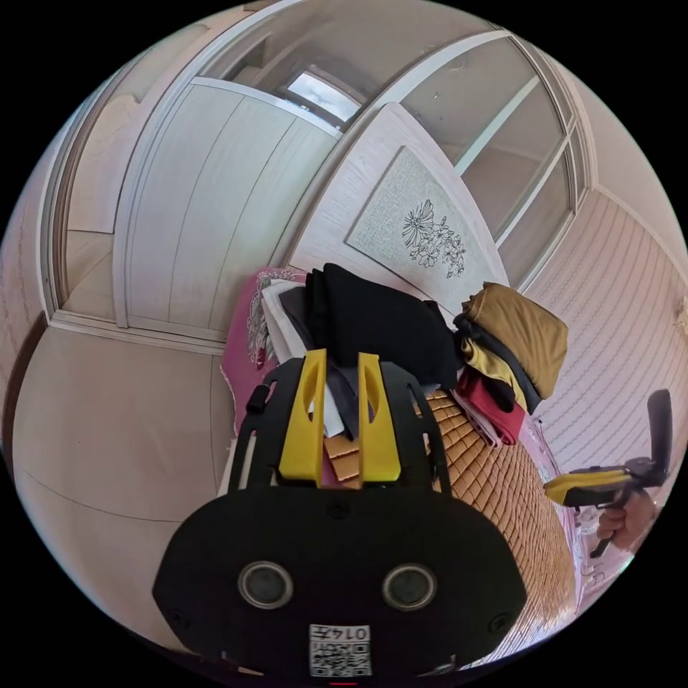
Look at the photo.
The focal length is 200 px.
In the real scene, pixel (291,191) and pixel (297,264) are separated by 0.25 m, point to point.
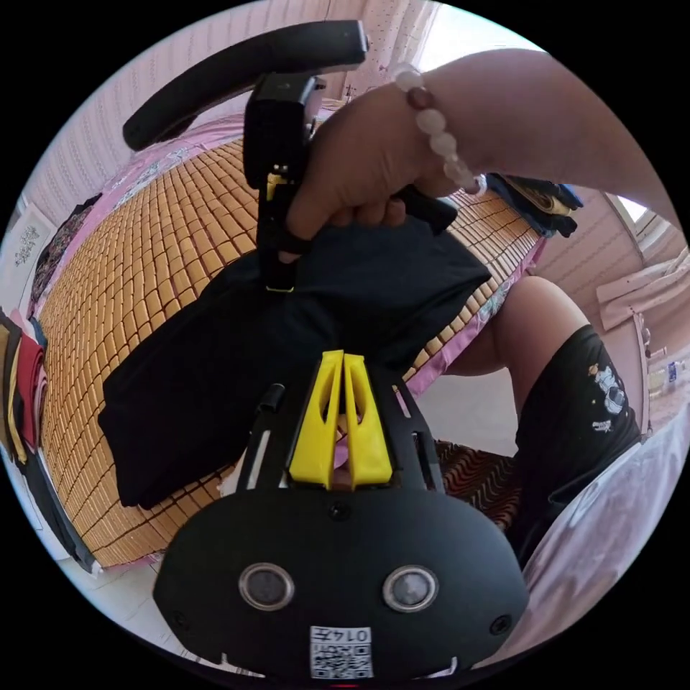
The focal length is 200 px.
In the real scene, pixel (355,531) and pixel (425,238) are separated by 0.39 m, point to point.
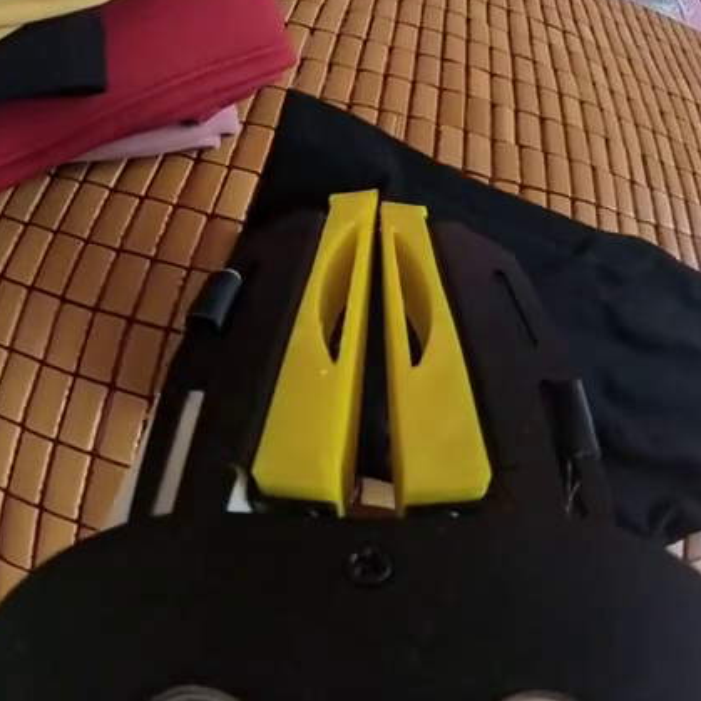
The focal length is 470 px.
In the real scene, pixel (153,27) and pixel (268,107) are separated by 0.15 m, point to point.
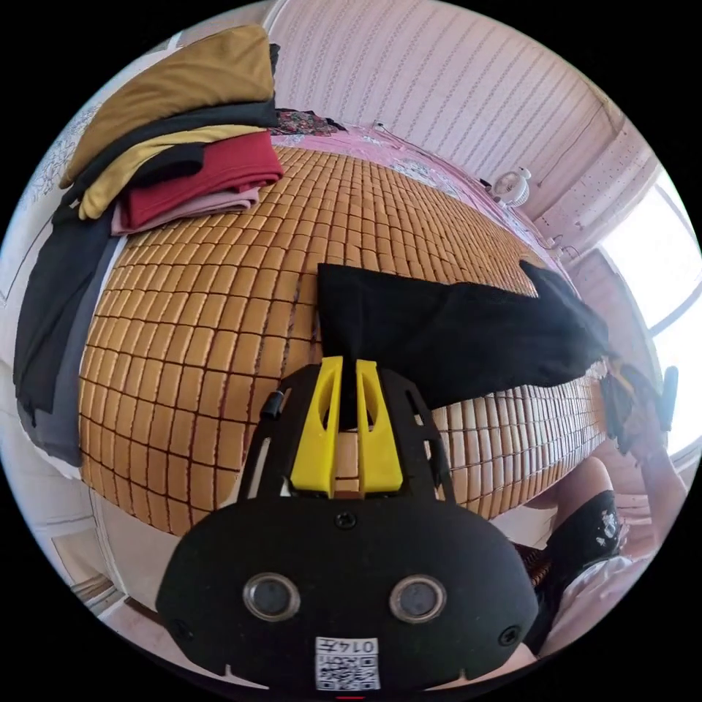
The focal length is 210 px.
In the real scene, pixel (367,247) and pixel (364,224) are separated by 0.08 m, point to point.
